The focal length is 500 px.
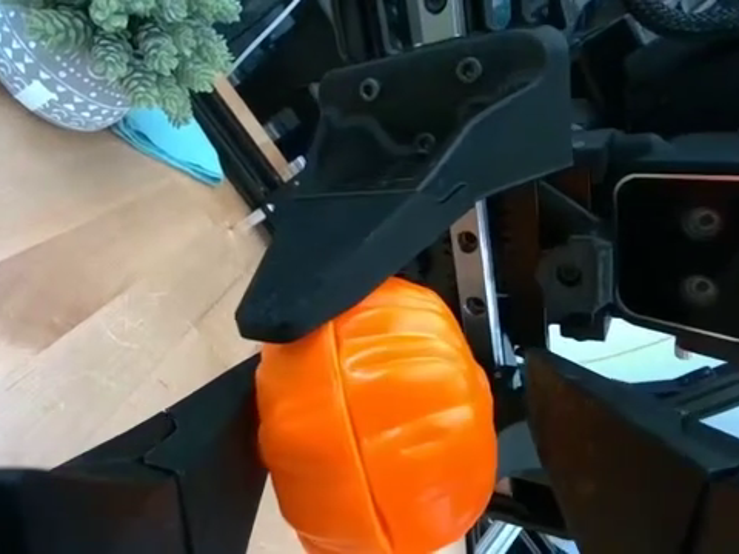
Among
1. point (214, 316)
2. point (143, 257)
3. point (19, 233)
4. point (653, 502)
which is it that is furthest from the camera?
point (214, 316)

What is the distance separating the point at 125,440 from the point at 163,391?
24.8 cm

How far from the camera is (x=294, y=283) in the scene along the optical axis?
0.086 meters

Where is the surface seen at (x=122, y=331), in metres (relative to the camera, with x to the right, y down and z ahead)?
(-0.145, 0.032, 0.284)

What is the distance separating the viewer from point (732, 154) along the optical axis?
0.127 m

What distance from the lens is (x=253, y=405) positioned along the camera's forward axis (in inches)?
3.17

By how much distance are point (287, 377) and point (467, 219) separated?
8.4 centimetres

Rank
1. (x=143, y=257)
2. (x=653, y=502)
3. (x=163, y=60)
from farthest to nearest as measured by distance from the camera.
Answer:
(x=143, y=257) > (x=163, y=60) > (x=653, y=502)

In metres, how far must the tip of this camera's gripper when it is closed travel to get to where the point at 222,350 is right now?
0.269

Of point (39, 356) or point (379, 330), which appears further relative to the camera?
point (39, 356)

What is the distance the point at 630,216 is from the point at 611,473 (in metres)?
0.095

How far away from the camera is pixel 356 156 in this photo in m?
0.127

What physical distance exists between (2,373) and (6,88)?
192 mm

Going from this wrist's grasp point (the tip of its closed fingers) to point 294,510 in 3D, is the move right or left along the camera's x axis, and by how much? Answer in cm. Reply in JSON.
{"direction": "left", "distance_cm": 1.7}

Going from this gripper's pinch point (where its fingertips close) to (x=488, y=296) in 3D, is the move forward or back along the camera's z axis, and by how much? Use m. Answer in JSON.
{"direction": "forward", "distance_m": 0.045}

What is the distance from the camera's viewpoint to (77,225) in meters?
0.294

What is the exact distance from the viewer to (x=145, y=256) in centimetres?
33.3

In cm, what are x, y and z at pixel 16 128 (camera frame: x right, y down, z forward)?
(-21.5, -9.0, 29.0)

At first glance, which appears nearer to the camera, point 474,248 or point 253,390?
point 253,390

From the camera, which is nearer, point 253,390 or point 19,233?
point 253,390

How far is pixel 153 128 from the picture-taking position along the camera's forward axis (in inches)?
15.68

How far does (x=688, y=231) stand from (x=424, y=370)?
0.312ft

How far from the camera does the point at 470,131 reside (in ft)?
0.349

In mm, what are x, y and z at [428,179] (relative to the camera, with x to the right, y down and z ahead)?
(12, -20, 101)

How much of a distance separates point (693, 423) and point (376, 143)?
0.093 m

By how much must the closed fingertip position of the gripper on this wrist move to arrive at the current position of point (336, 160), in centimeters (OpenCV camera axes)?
(-1.3, -4.9, 1.6)

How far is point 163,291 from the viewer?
1.086 feet
